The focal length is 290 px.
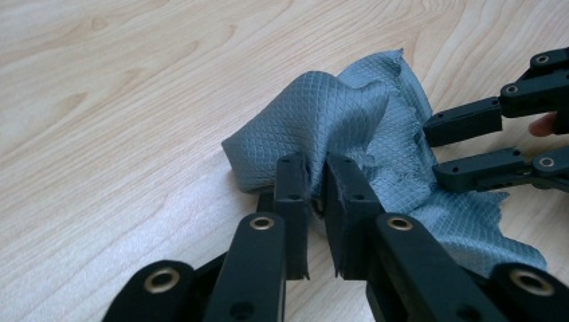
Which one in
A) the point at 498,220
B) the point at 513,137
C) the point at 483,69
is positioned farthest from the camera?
the point at 483,69

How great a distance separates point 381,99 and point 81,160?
0.540 feet

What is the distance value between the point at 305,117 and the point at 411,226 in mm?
59

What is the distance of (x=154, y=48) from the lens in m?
0.21

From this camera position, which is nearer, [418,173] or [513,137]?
[418,173]

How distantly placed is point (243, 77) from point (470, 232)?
6.38 inches

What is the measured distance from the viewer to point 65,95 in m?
0.18

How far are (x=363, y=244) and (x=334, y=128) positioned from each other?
0.05 meters

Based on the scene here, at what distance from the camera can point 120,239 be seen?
0.14m

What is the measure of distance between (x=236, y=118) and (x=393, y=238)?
0.14m

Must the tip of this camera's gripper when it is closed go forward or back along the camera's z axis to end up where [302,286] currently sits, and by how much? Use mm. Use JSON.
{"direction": "forward", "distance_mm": 26}

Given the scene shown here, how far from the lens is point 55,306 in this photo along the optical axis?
0.12 meters

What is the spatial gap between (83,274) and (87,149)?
0.07 metres

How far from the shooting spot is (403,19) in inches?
10.10

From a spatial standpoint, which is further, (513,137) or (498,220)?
(513,137)

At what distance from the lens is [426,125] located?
17.9cm

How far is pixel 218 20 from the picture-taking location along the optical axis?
0.754 feet

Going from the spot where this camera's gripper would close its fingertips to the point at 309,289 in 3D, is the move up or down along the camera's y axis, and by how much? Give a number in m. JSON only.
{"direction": "down", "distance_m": 0.054}

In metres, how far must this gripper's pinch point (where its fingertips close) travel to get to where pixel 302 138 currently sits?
0.02

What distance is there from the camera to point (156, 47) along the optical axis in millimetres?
208

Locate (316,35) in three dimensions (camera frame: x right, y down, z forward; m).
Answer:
(0.025, -0.101, 0.233)

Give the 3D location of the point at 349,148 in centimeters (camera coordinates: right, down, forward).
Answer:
(3.1, -0.6, 14.0)

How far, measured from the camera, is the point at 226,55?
211 mm

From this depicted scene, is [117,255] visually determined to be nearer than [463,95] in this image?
Yes

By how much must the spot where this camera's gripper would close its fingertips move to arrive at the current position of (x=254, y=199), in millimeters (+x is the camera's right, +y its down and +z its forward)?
(-26, 13, 45)

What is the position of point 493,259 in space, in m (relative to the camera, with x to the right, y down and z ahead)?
(0.089, 0.042, 0.123)

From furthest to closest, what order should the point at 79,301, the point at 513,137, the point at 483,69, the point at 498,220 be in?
1. the point at 483,69
2. the point at 513,137
3. the point at 498,220
4. the point at 79,301
